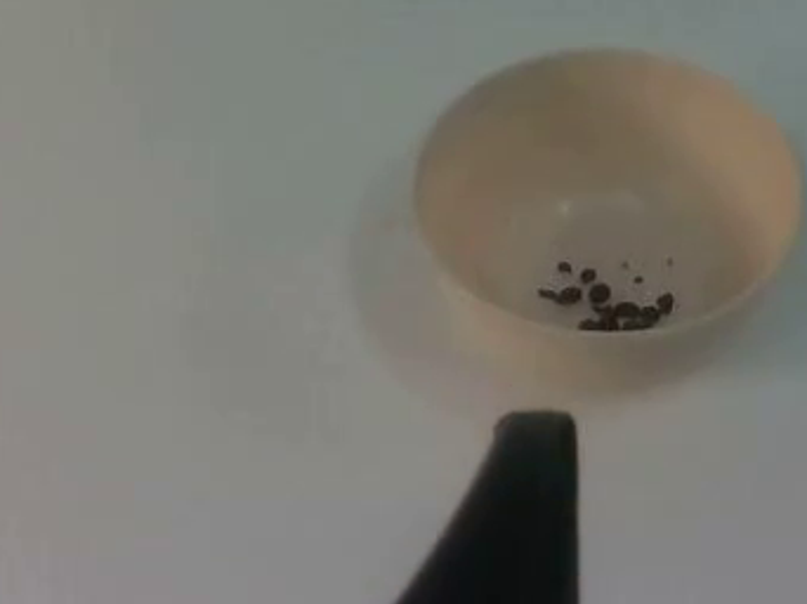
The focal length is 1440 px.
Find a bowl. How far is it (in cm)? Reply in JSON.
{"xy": [605, 192], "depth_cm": 61.0}
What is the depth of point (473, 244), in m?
0.578
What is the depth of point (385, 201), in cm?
61.9
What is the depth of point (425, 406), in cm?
54.5
